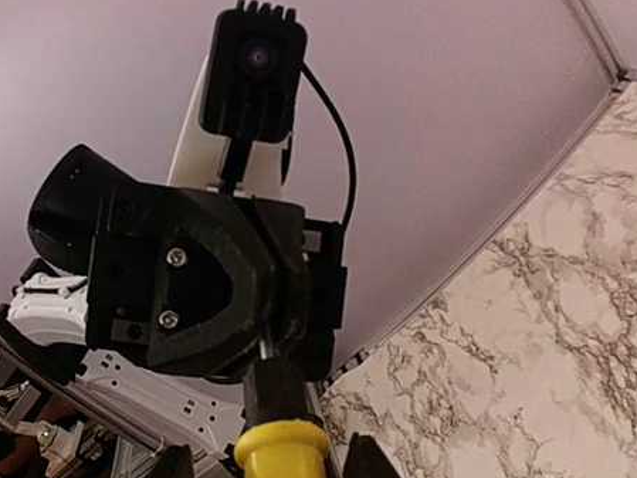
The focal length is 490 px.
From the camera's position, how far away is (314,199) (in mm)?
689

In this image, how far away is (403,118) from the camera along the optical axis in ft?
2.23

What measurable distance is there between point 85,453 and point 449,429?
107.7 cm

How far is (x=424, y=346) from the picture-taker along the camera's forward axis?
2.114 feet

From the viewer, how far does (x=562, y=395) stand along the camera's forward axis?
447 mm

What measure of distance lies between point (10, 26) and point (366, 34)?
48.4 centimetres

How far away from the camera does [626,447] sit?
1.178 ft

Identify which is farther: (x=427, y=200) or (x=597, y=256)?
(x=427, y=200)

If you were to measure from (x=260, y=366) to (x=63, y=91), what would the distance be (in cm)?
59.7

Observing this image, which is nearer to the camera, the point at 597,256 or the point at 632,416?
the point at 632,416

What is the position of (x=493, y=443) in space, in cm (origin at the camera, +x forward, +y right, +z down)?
(46.8, 18.8, 21.4)

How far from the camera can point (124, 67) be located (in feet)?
1.86

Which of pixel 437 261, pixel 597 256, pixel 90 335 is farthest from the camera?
pixel 437 261

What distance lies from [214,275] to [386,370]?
545 mm

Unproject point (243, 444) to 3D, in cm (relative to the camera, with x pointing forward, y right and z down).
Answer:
(8.9, -1.4, 4.0)

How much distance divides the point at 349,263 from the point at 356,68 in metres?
0.28

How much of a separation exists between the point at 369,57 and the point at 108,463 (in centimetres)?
122.9

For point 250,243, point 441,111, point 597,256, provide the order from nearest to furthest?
point 250,243, point 597,256, point 441,111

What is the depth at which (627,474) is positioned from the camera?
0.34m

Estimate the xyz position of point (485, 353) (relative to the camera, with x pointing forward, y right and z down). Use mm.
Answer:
(560, 204, 138)

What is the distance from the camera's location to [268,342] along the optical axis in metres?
0.11

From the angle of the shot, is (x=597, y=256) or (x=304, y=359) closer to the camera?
(x=304, y=359)

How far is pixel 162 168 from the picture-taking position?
62.6cm
